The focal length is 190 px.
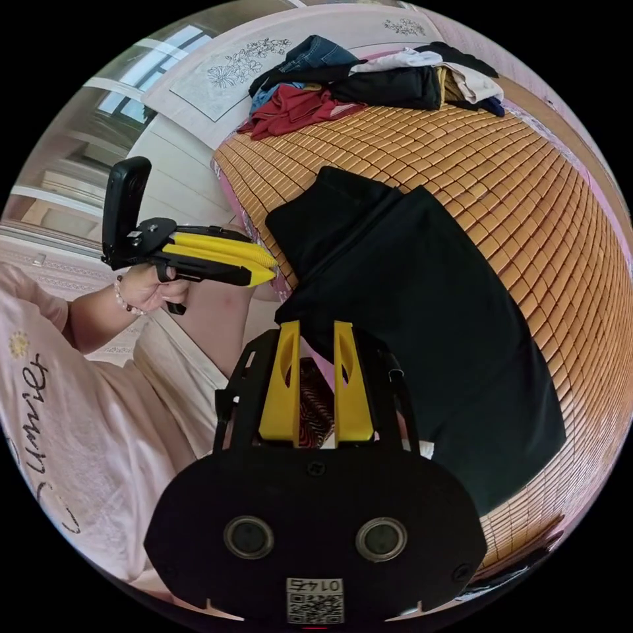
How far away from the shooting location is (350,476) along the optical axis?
1.61 inches
